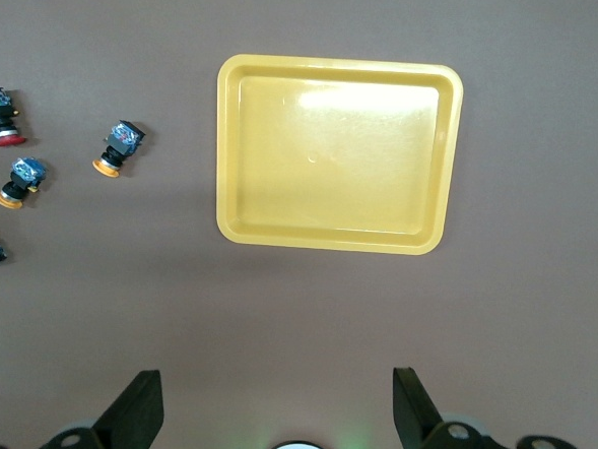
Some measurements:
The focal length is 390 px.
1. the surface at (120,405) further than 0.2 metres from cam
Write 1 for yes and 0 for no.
0
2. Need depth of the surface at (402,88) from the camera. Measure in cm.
The depth is 55 centimetres.
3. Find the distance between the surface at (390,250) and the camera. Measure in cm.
Close to 58 centimetres.
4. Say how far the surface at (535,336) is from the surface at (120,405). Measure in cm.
It comes to 68 centimetres.
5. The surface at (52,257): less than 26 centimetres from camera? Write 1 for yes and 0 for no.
0
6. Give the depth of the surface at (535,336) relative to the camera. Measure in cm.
About 62 centimetres.
